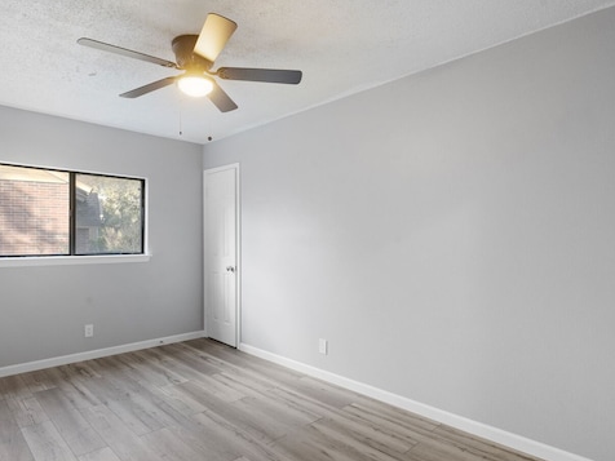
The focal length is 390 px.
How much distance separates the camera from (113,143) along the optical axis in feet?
13.7

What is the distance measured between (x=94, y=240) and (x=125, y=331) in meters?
1.10

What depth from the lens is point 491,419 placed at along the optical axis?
2.69 m

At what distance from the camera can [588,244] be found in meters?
2.38

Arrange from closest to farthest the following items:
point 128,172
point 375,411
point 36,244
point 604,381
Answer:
point 604,381
point 375,411
point 36,244
point 128,172

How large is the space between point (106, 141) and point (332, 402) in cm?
355

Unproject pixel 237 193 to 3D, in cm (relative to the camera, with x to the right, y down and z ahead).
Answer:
(-86, -44, 457)

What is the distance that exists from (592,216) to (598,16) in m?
1.11

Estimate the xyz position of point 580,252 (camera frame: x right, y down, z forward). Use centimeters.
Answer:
(155, 13, 240)

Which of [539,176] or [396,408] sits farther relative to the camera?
[396,408]

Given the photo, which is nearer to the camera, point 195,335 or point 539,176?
point 539,176

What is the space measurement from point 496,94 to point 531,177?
0.60m

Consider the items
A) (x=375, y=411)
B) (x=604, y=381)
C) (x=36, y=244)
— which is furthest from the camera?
(x=36, y=244)

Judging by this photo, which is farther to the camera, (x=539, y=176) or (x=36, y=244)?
(x=36, y=244)

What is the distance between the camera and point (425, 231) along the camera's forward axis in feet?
9.88

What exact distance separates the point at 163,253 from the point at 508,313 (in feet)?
12.0

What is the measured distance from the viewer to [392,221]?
319 centimetres

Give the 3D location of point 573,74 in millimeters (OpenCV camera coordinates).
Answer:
(1510, -896, 2445)

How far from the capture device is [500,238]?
8.79ft

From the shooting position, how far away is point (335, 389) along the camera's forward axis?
3.43 metres

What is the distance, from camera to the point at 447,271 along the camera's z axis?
9.52 ft

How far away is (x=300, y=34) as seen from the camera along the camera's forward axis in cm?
244

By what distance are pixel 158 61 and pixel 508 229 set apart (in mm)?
2381
